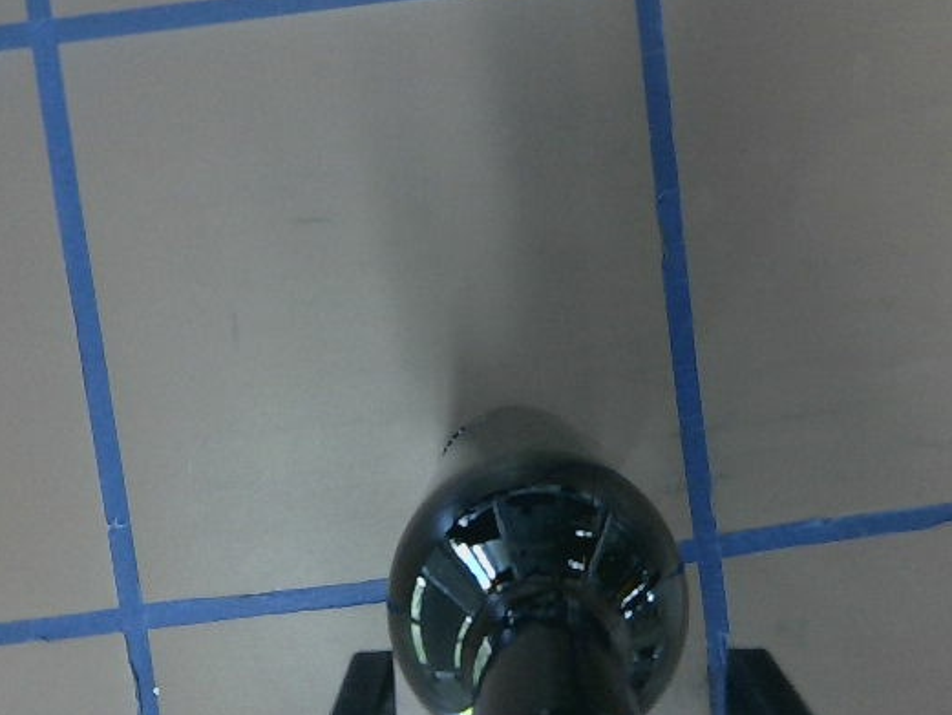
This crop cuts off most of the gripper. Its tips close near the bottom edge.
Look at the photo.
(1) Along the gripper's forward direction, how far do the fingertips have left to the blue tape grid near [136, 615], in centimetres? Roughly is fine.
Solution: 19
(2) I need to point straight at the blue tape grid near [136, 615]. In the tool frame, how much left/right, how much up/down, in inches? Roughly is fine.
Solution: left: 6 and down: 2
